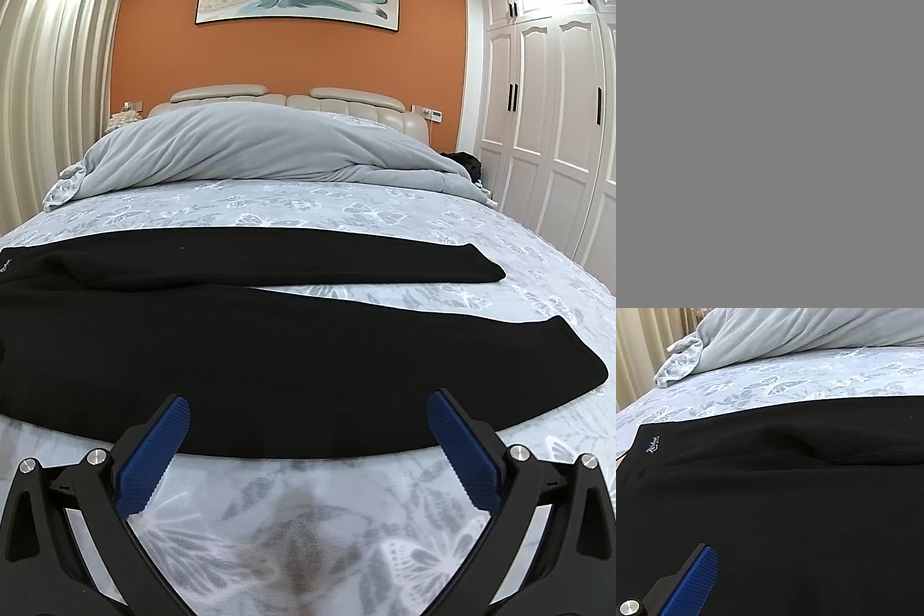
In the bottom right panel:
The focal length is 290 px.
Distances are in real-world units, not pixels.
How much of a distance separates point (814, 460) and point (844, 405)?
0.13 meters

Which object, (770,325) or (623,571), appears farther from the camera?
(770,325)

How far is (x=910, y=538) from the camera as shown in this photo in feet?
0.60

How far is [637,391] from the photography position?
5.152ft

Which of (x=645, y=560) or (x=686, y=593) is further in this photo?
(x=645, y=560)

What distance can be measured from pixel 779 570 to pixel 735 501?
0.292ft

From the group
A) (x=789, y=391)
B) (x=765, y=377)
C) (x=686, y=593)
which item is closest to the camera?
(x=686, y=593)

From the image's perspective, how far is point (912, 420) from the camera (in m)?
0.32

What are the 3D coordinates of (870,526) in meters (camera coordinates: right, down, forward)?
(0.074, 0.048, 0.203)

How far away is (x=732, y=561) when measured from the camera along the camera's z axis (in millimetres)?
205

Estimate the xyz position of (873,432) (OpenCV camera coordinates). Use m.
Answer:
(0.104, -0.030, 0.280)

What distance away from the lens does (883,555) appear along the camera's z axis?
0.18 metres

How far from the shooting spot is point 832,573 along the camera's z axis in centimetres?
17.8

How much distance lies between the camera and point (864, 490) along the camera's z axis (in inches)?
9.30

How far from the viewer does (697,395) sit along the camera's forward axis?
2.202ft

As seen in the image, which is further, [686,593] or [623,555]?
[623,555]

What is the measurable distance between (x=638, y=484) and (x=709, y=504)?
11.9 cm

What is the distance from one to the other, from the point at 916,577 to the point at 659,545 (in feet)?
0.68

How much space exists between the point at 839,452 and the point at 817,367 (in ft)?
1.51

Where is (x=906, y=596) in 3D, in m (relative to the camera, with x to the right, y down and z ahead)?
(0.080, 0.083, 0.148)

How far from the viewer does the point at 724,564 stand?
0.673ft

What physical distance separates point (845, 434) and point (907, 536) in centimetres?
13.1

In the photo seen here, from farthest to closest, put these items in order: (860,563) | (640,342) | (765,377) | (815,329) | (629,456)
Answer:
(640,342) > (815,329) > (765,377) > (629,456) > (860,563)
